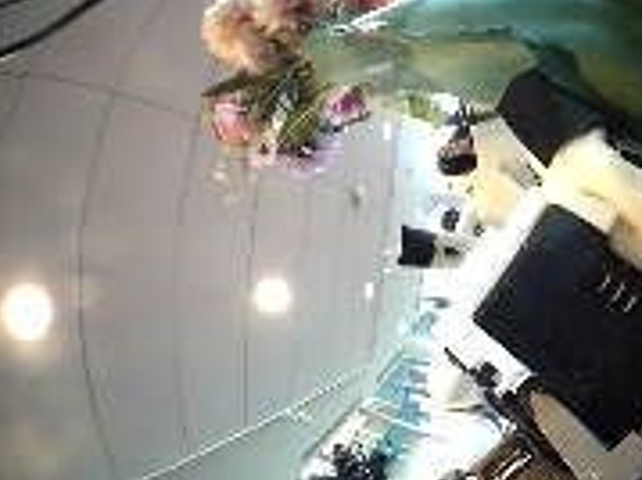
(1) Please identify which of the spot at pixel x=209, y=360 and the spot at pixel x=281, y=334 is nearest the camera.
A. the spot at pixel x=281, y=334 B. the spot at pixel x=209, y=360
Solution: B
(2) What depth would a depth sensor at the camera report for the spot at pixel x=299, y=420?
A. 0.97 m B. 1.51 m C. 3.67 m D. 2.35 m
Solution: D
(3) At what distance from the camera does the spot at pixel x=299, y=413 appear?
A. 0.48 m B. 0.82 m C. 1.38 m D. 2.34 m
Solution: D
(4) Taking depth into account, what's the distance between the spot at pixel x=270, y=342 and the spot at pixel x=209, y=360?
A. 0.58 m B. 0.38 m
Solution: A
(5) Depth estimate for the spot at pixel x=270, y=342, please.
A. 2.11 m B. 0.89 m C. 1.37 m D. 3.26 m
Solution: A
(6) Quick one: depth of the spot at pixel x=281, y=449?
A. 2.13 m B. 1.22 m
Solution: A
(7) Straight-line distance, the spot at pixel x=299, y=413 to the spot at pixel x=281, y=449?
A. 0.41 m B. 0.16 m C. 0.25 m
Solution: A
